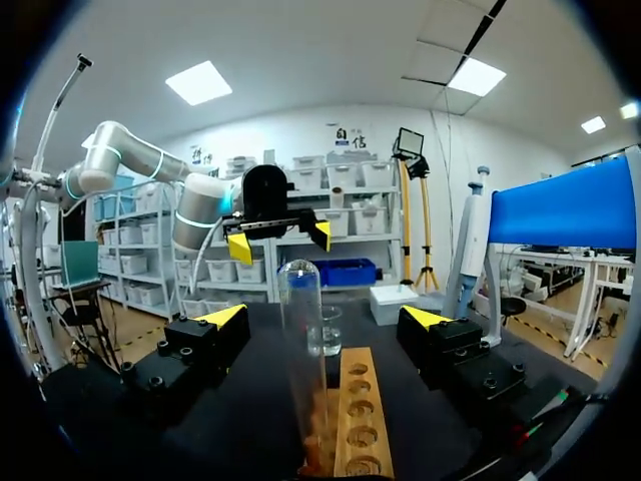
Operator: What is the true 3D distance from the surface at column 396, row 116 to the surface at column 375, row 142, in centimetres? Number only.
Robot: 52
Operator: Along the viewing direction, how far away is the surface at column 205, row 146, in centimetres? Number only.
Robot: 244
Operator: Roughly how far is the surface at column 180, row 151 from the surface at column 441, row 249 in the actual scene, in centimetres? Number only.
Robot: 383
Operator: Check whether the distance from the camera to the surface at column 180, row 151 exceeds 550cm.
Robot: nope
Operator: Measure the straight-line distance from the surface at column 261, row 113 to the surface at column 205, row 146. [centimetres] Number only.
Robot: 91
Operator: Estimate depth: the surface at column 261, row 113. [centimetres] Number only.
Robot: 239
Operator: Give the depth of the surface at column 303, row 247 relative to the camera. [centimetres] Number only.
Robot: 237
